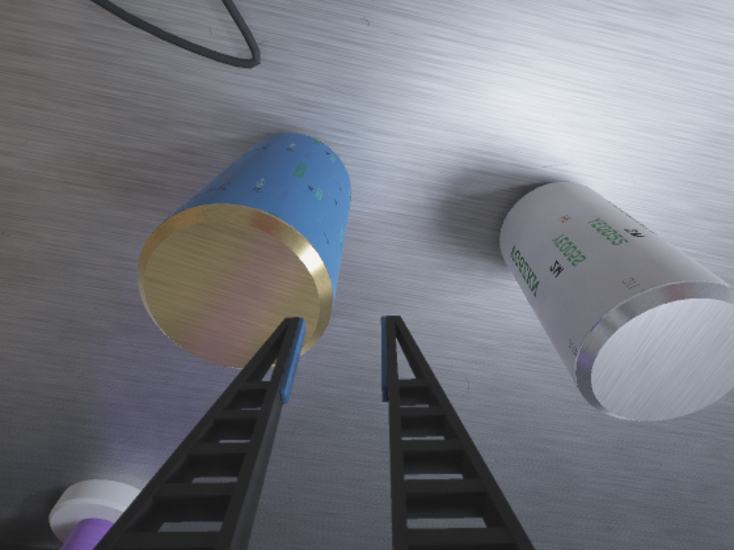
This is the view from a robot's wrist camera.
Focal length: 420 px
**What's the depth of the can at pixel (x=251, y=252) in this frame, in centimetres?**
13.3 cm, roughly.

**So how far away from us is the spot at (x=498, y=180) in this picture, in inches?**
It's roughly 9.6 in from the lens.

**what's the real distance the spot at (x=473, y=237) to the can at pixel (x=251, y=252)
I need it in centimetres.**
Approximately 16.5 cm.

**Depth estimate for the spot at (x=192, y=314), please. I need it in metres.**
Estimated at 0.146 m.

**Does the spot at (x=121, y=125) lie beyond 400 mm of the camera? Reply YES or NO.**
NO

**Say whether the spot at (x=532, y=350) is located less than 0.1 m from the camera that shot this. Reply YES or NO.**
NO

